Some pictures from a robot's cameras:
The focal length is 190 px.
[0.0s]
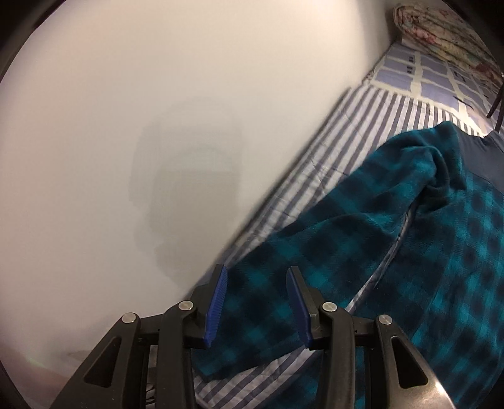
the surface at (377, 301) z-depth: 6.8 inches.
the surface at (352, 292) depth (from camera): 7.3 inches.
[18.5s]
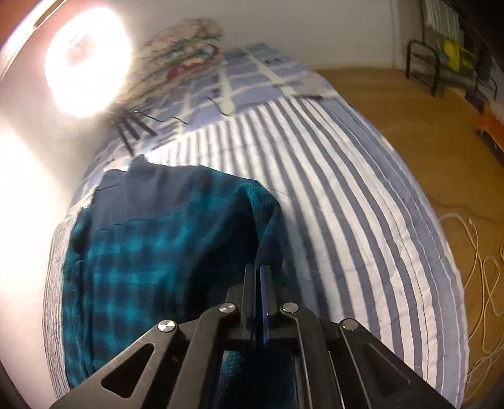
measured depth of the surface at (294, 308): 3.0 inches.
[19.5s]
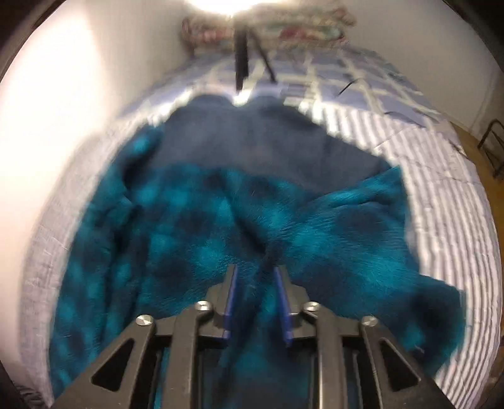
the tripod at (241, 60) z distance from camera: 12.9 inches.
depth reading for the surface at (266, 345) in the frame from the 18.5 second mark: 2.5 inches.
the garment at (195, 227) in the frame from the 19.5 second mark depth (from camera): 7.2 inches.
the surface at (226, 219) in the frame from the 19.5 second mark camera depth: 7.3 inches.
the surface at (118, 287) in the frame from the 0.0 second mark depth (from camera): 7.6 inches.
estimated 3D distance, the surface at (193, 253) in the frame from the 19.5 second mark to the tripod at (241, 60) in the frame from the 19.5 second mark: 16.2 inches.
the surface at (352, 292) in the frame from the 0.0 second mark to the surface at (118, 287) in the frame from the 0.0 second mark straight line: 11.4 inches.
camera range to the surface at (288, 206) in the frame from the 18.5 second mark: 8.9 inches.
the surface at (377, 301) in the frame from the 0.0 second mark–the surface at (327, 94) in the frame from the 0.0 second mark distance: 16.0 inches.
